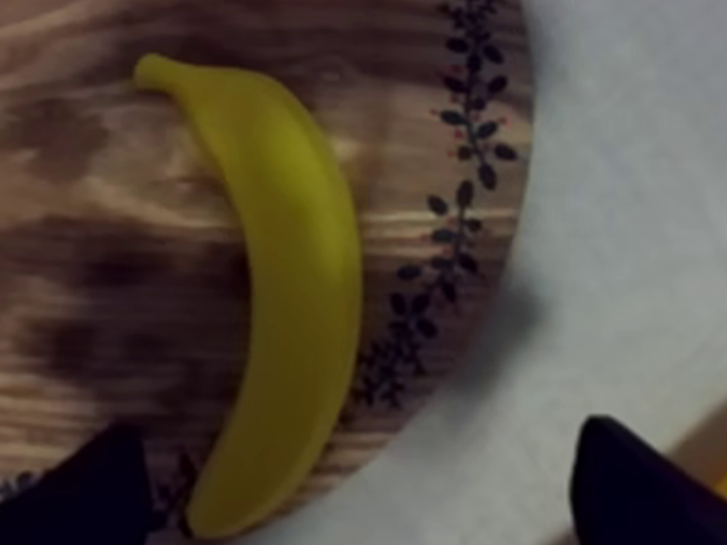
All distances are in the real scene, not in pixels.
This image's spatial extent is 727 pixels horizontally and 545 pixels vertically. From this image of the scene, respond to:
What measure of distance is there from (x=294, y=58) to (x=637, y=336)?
15.6 centimetres

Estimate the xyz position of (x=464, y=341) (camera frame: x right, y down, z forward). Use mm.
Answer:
(32, 22, 221)

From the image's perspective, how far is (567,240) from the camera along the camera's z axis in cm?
23.7

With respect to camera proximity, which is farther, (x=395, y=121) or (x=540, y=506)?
(x=540, y=506)

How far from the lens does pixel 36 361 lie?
0.687ft

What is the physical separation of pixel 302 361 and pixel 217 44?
0.104 m

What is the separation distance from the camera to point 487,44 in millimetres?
217

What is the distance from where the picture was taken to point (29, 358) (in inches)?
8.24

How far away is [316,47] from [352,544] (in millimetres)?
168

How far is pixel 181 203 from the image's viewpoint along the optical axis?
0.214 meters

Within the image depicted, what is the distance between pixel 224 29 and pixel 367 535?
17.7 cm

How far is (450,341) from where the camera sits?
22.1 centimetres

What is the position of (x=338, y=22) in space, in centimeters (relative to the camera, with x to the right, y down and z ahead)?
(-0.8, -8.0, 21.5)

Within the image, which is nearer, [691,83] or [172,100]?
[172,100]

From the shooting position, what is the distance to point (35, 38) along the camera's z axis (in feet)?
0.663

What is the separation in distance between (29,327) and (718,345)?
25.3 centimetres

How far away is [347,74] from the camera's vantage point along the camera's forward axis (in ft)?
0.712

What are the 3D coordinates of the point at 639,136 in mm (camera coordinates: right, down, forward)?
(100, -50, 238)

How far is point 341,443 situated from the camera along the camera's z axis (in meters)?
0.218

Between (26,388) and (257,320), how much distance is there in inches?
3.44

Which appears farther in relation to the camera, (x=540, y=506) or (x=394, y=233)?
(x=540, y=506)
